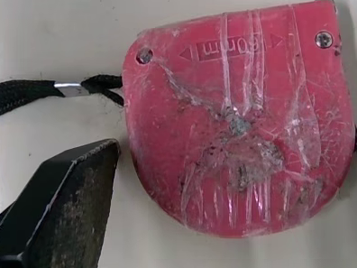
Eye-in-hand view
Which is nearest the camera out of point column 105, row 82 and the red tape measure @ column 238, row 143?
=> Looks like the red tape measure @ column 238, row 143.
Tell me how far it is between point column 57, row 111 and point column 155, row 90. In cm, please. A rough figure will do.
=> They're about 4 cm apart.
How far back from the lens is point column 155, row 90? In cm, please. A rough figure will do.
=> It's roughly 9 cm from the lens.
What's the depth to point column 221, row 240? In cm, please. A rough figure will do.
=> About 10 cm.
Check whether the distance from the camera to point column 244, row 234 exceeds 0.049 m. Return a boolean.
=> True
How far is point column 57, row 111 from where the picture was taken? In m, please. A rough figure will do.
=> Close to 0.11 m.
